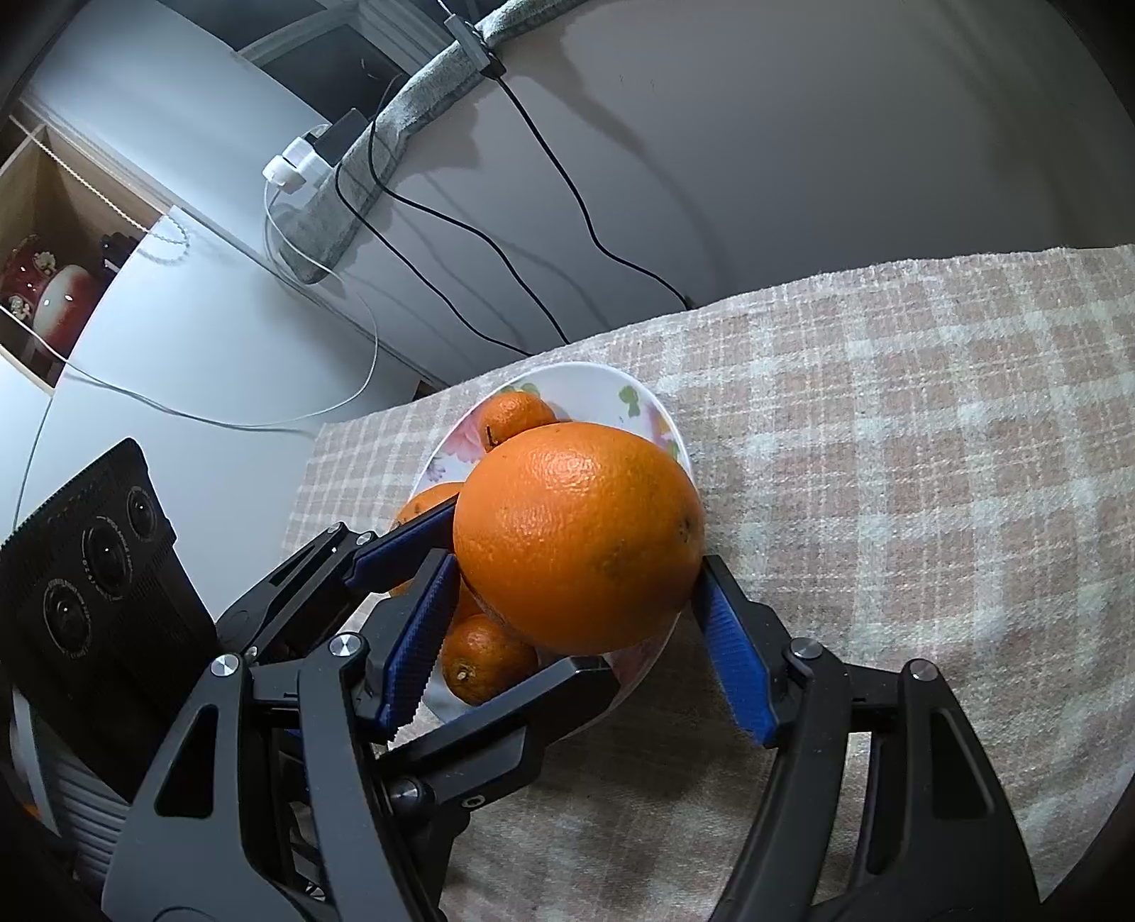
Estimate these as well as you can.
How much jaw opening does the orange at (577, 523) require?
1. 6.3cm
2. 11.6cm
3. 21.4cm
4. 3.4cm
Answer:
1
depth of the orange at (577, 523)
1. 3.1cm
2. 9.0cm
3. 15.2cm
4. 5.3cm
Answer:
2
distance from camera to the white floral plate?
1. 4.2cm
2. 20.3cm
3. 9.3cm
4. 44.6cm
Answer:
2
